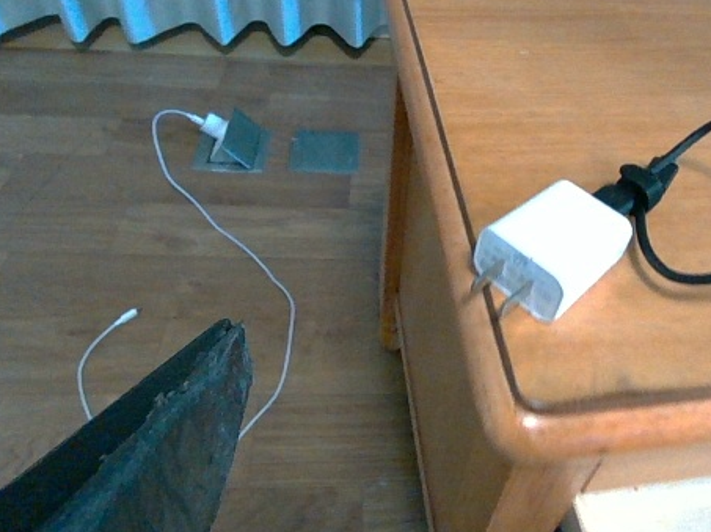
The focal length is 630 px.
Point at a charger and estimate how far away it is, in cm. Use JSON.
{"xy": [554, 244], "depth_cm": 22.5}
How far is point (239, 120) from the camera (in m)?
1.166
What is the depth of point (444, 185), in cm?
28.8
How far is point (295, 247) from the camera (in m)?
0.973
